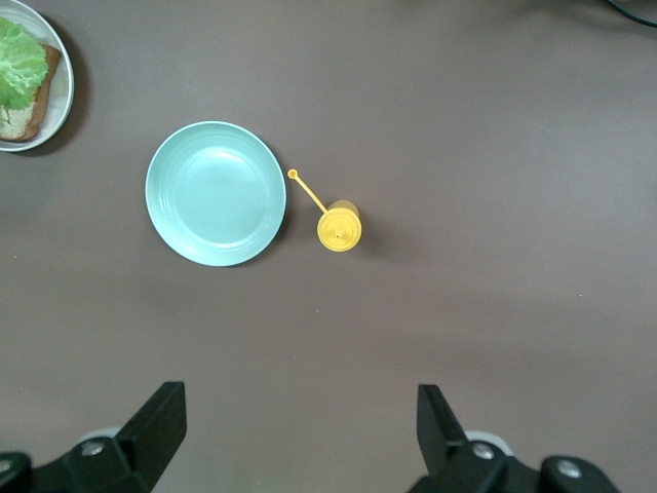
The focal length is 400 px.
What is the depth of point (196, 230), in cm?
57.5
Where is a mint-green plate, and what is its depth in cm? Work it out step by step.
Position in the image: (216, 193)
Opposite edges: (216, 121), (216, 266)
Span in pixels = 266 - 121 = 145 px
Actual span: about 20.0 cm
Distance from the camera = focal length * actual span / span in pixels = 400 * 20.0 / 145 = 55.2 cm
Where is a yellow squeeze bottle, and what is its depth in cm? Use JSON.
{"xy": [338, 226], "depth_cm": 42.1}
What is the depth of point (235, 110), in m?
0.550
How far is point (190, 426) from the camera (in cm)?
63.8
